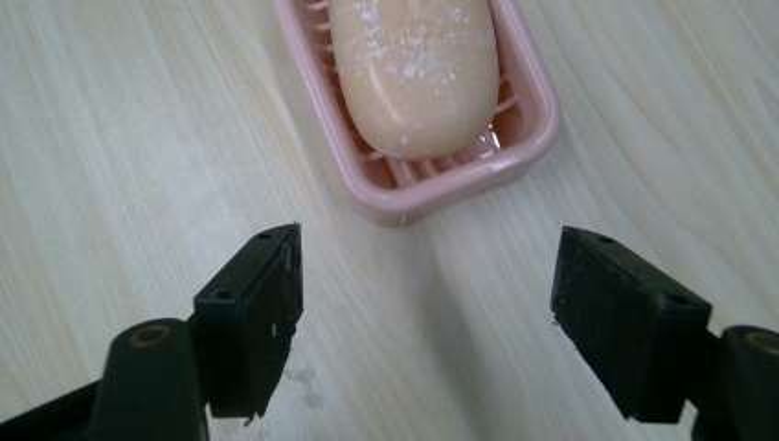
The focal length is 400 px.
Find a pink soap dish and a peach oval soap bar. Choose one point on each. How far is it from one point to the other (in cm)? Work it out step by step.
Pink soap dish: pixel (399, 188), depth: about 14.7 cm
Peach oval soap bar: pixel (414, 50), depth: about 13.5 cm
Offset in the image plane: about 4.6 cm
Depth offset = 14.7 - 13.5 = 1.2 cm
Straight-line distance = sqrt(offset in the image plane^2 + depth offset^2) = sqrt(4.6^2 + 1.2^2) = 4.8 cm
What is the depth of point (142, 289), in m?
0.170
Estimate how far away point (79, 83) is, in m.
0.181
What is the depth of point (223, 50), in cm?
18.2
